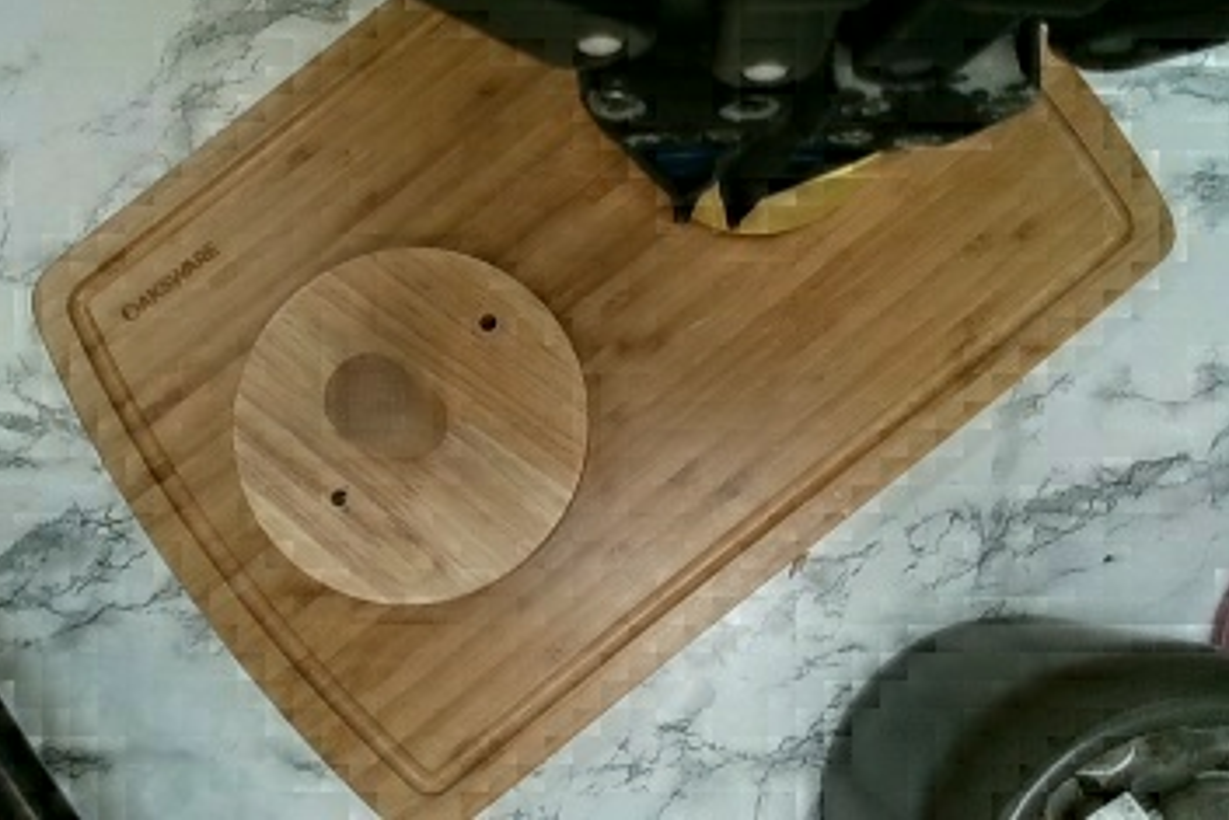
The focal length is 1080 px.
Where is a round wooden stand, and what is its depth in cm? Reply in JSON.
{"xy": [410, 423], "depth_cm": 38.0}
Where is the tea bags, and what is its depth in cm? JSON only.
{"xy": [1157, 776], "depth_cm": 29.5}
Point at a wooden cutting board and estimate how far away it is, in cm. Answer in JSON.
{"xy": [738, 437], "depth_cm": 43.9}
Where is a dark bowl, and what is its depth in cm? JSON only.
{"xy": [968, 706], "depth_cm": 32.8}
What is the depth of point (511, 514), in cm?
41.5
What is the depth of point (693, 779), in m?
0.438
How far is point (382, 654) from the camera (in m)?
0.437
